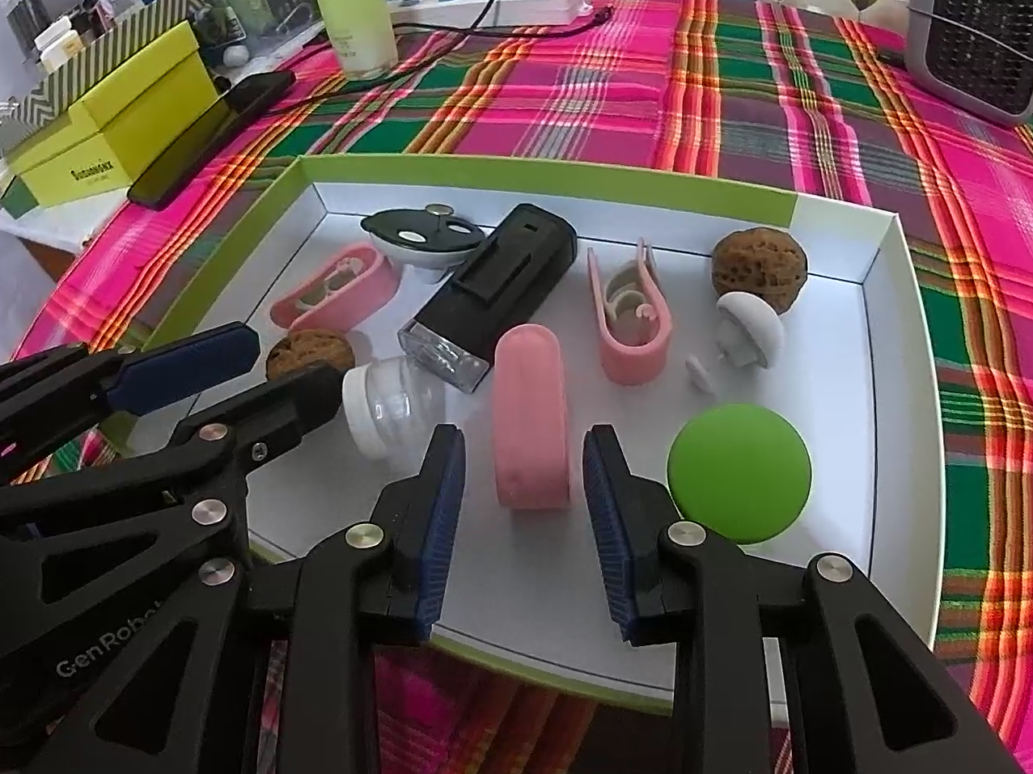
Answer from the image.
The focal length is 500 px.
Compared to 3 cm, is the pink case at <529, 399> wider? (Y/N) -> N
What is the real-world size of the pink case at <529, 399> at its longest? Use a full sentence. -> The actual length of the pink case at <529, 399> is close to 4.8 cm.
From this vantage point, how far off is the pink case at <529, 399>? Use a full sentence. -> The distance between the camera and the pink case at <529, 399> comes out to 12.2 cm.
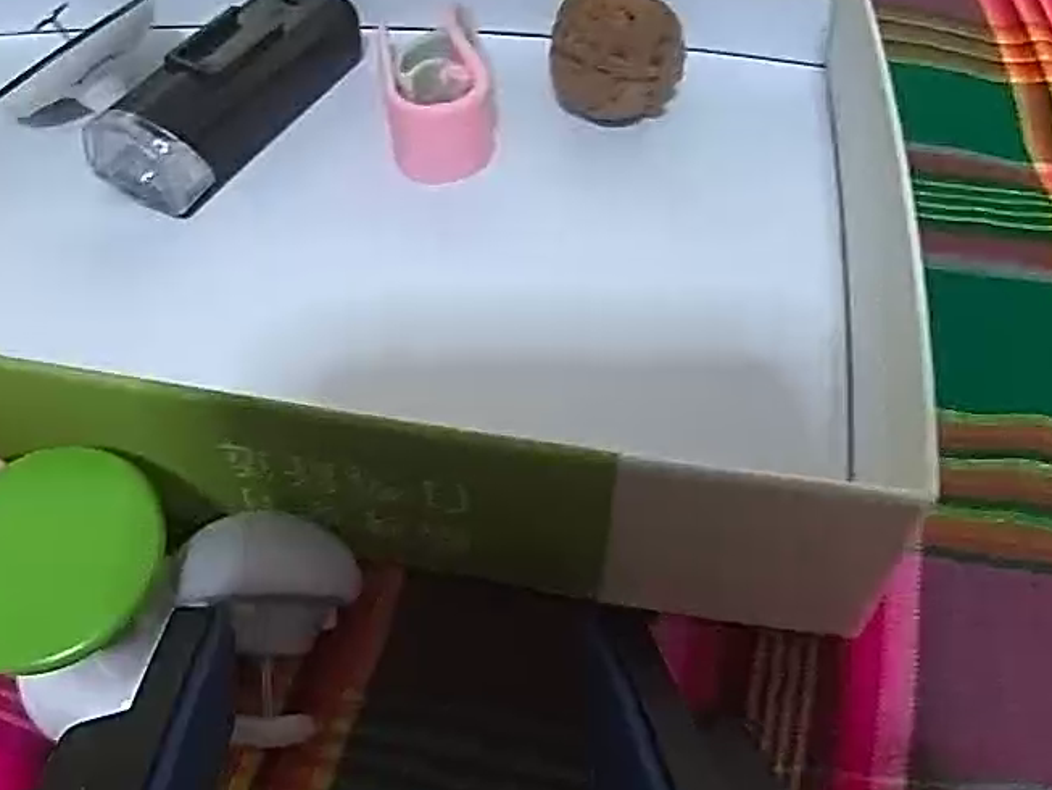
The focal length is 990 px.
From this vantage point, how far off is the pink clip at <435, 87>? Use a full sentence. -> The distance between the camera and the pink clip at <435, 87> comes out to 19.5 cm.
